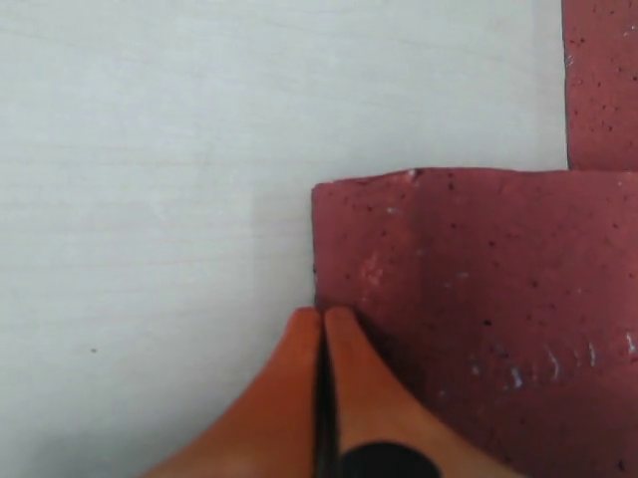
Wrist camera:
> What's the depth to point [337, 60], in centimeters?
Looking through the camera, point [337, 60] is about 14.5 centimeters away.
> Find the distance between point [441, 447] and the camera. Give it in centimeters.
In camera coordinates, point [441, 447] has a depth of 6.4 centimeters.
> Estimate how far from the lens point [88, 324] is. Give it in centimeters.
Seen from the camera, point [88, 324] lies at a depth of 11.5 centimeters.
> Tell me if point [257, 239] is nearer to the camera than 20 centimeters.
yes
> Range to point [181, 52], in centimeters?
From the lens, point [181, 52] is about 12.6 centimeters away.
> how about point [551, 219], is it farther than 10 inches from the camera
no
